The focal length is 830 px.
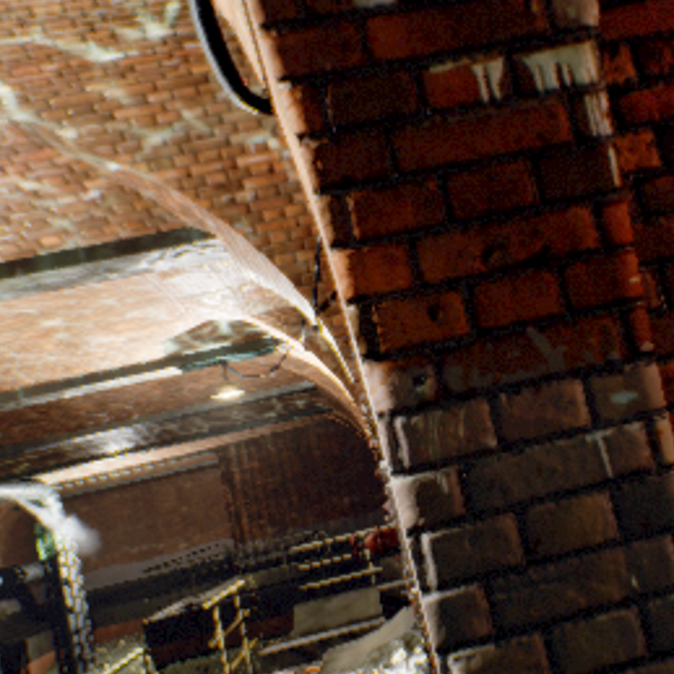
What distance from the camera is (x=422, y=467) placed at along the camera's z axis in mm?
1297

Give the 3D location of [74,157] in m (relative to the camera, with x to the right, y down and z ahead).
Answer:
(-1.70, -1.20, 5.95)

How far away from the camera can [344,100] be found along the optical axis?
137cm

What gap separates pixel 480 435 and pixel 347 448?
994 inches

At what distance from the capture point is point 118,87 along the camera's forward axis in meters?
5.28

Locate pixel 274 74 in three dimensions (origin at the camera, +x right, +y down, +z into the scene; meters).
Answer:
(-0.09, -0.42, 1.38)

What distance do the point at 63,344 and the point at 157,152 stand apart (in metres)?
5.75

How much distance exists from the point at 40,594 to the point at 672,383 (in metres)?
37.0

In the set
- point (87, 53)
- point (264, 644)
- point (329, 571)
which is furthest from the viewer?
point (329, 571)

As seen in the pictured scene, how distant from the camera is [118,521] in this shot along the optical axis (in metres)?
36.3

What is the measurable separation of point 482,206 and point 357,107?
0.26 m

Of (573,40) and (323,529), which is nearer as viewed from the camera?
(573,40)

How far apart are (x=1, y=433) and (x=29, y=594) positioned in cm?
2034

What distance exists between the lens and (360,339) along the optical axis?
1.33 m

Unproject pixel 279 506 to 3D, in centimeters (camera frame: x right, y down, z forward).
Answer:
(-158, 521, 2616)

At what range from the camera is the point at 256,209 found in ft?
20.3

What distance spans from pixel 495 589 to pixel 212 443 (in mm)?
25523

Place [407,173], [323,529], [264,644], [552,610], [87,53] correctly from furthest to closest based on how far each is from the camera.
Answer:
[323,529] → [264,644] → [87,53] → [407,173] → [552,610]

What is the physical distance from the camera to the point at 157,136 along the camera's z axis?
569 cm

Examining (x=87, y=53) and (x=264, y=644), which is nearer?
(x=87, y=53)

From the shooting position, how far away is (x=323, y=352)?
11.3 meters

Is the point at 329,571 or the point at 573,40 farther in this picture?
the point at 329,571

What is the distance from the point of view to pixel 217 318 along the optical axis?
36.3 ft
